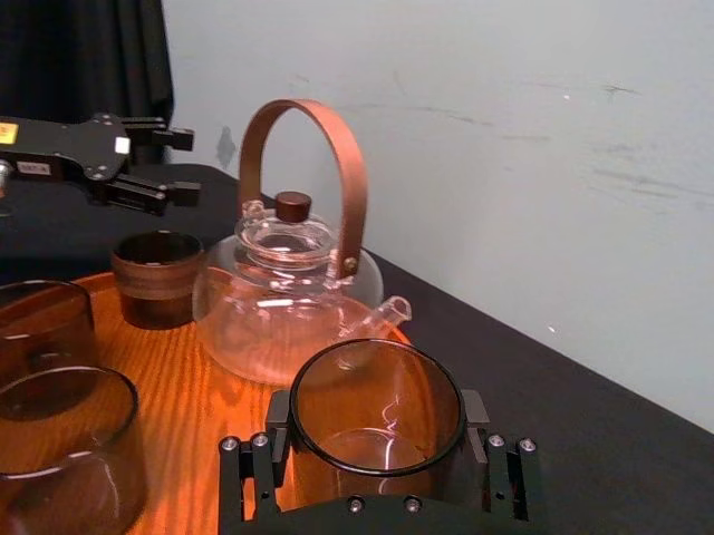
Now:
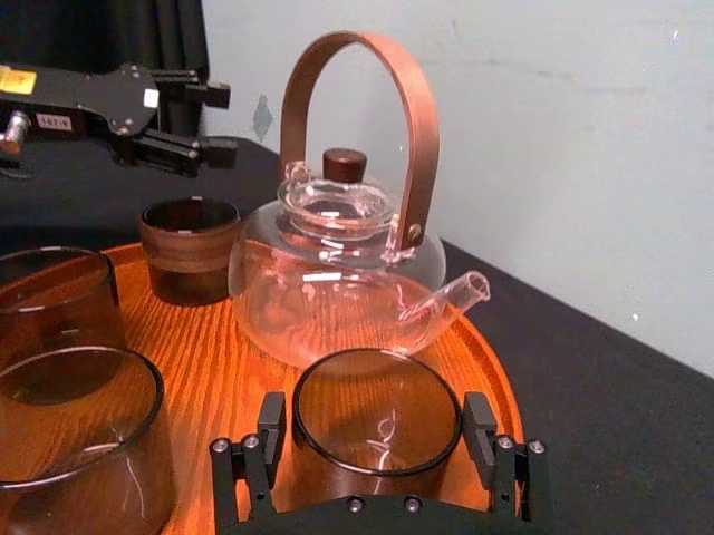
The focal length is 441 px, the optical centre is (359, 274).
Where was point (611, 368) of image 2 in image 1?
[528, 374]
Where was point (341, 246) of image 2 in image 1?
[291, 276]
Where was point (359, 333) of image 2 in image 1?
[310, 350]
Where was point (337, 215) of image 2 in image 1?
[287, 250]
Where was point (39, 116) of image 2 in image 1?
[20, 163]
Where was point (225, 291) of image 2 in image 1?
[190, 316]
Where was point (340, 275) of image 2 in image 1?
[291, 301]
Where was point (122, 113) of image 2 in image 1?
[96, 159]
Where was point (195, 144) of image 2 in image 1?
[162, 186]
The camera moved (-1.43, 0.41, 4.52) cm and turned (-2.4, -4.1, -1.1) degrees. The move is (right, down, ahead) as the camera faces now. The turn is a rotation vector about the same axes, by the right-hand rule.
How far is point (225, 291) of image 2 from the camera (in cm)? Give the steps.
Same point in image 1: (190, 316)
Lens distortion: small
Without the rotation = (190, 316) rotated by (2.4, 4.1, 1.1) degrees = (225, 294)
Shift in y = 294 - 291 = 3 px, too small to triangulate
Estimated depth ≈ 32.1 cm
